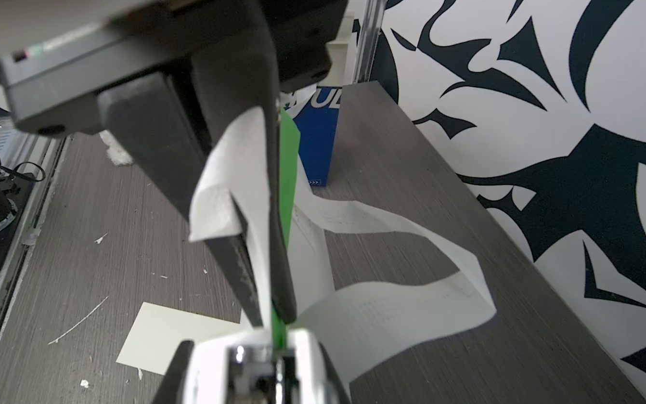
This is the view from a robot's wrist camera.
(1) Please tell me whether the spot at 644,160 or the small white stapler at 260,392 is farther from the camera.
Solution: The spot at 644,160 is further.
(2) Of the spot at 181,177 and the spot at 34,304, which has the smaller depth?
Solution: The spot at 181,177.
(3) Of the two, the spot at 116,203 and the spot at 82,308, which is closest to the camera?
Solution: The spot at 82,308 is nearer the lens.
